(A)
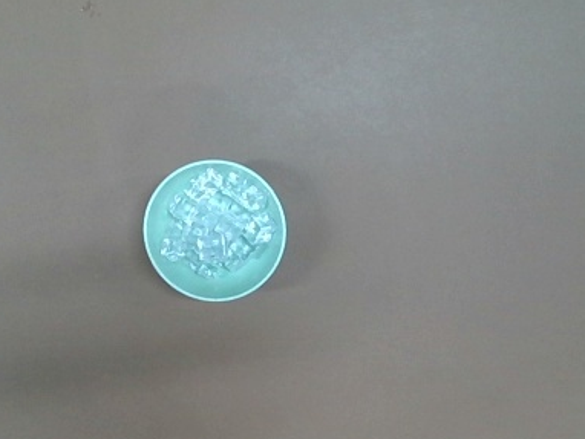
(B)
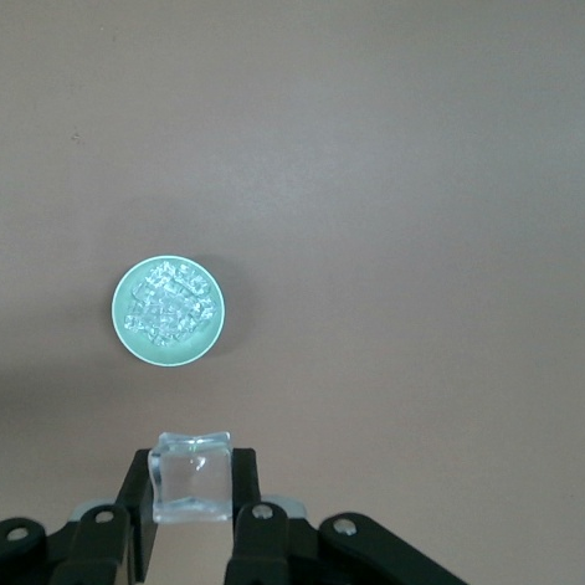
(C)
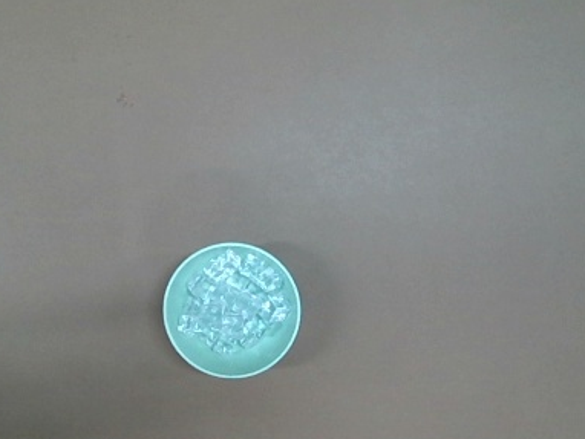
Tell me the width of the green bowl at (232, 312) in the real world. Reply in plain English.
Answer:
My estimate is 13.6 cm.
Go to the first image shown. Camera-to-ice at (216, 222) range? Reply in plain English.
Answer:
Depth: 57.8 cm.
